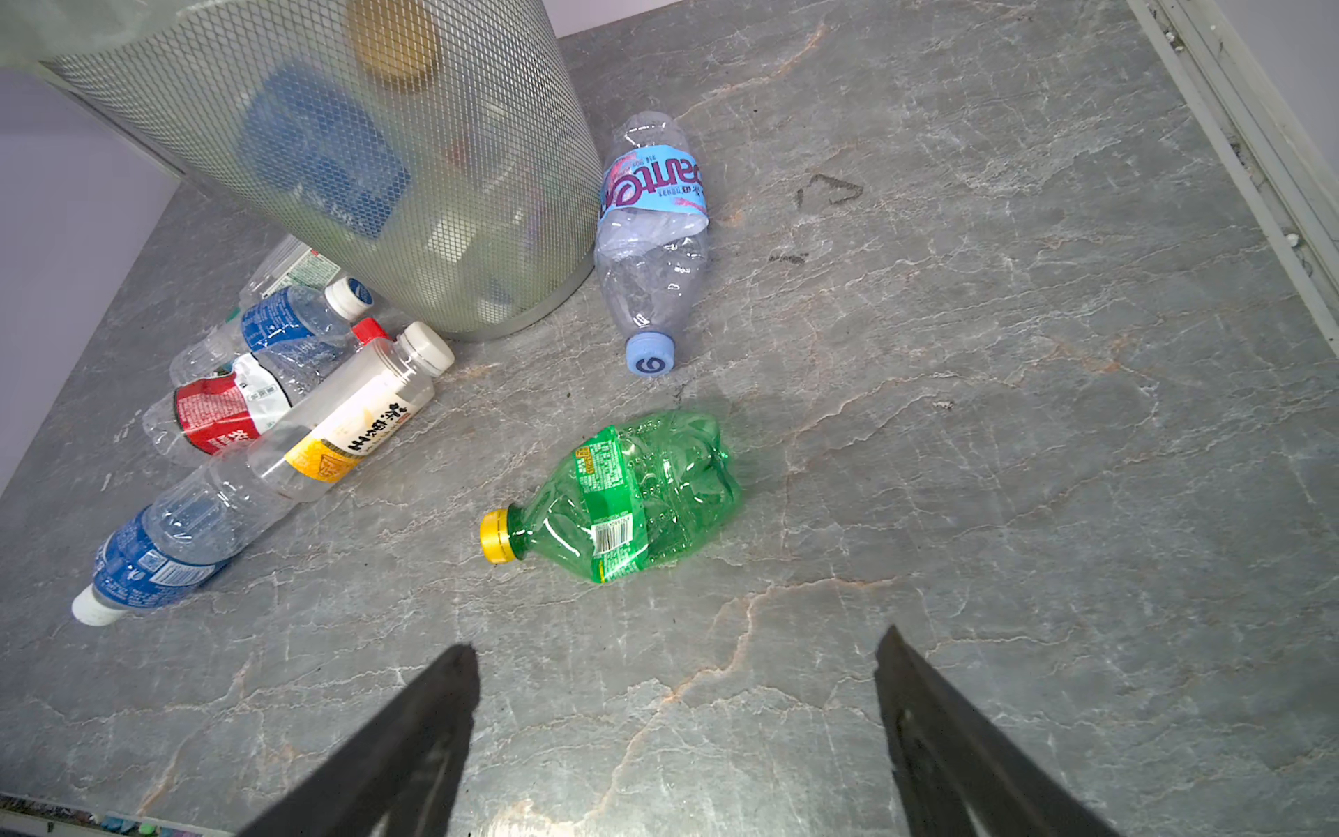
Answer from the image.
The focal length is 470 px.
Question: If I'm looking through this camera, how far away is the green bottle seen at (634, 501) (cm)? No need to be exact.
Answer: 27 cm.

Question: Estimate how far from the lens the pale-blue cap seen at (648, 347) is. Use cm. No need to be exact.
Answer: 30 cm.

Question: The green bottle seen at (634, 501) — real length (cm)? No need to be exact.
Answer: 15 cm.

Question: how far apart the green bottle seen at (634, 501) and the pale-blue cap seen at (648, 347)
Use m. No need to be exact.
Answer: 0.09 m.

